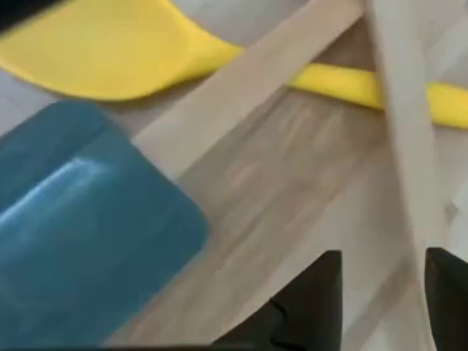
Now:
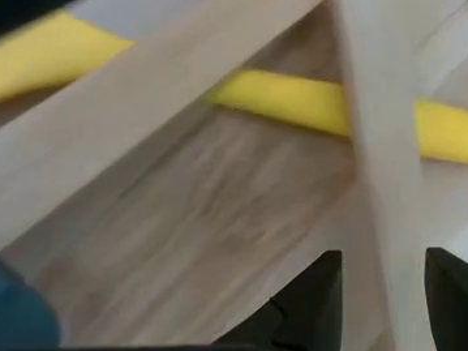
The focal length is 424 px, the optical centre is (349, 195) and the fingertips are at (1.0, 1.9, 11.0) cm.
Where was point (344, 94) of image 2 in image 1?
[378, 79]
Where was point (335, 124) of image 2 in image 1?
[371, 101]
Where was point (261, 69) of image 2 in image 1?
[321, 63]
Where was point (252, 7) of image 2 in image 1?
[317, 23]
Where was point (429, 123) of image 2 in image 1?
[438, 99]
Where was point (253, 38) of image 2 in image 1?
[316, 43]
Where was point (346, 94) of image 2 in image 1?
[379, 79]
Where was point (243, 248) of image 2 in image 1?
[308, 188]
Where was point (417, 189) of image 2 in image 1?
[431, 152]
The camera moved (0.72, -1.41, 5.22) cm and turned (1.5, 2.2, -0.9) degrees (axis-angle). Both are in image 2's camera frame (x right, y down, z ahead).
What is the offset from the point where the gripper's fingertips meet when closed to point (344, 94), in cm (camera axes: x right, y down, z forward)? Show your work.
Same point in image 1: (378, 79)
Lens distortion: small
With the camera's turn undone = (378, 79) rotated by (-1.5, -2.2, 0.9) degrees = (363, 91)
Shift in x = 363 − 344 = 19 px
Pixels from centre = 363 − 349 = 14 px
Depth = (focal length × move right − pixels from centre × move ahead) / shift = (424 × 0.72 − 14 × 5.22) / 19 = (305.28 − 73.08) / 19 = 232.2 / 19 = 12.2 cm
Right of the camera = (x − centre x) × depth / focal length = (344 − 349) × 12.2 / 424 = -0.1 cm
Down from the camera = (y − centre y) × depth / focal length = (94 − 195) × 12.2 / 424 = -2.9 cm
Offset = (right, down, depth) − fingertips = (-0.1, -2.9, 12.2) − (1.0, 1.9, 11.0) = (-1.1, -4.8, 1.2) cm
Between the fingers? no
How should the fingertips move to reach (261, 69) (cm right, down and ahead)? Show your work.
Same point in image 1: (321, 63)
Lens distortion: small
With the camera's turn undone = (321, 63) rotated by (-1.5, -2.2, 0.9) degrees = (307, 74)
Shift in x = 307 − 261 = 46 px
Pixels from centre = 307 − 349 = -42 px
Depth = (focal length × move right − pixels from centre × move ahead) / shift = (424 × 0.72 − (-42) × 5.22) / 46 = (305.28 − (-219.24)) / 46 = 524.52 / 46 = 11.4 cm
Right of the camera = (x − centre x) × depth / focal length = (261 − 349) × 11.4 / 424 = -2.4 cm
Down from the camera = (y − centre y) × depth / focal length = (69 − 195) × 11.4 / 424 = -3.4 cm
Offset = (right, down, depth) − fingertips = (-2.4, -3.4, 11.4) − (1.0, 1.9, 11.0) = (-3.4, -5.3, 0.4) cm
Between the fingers? no
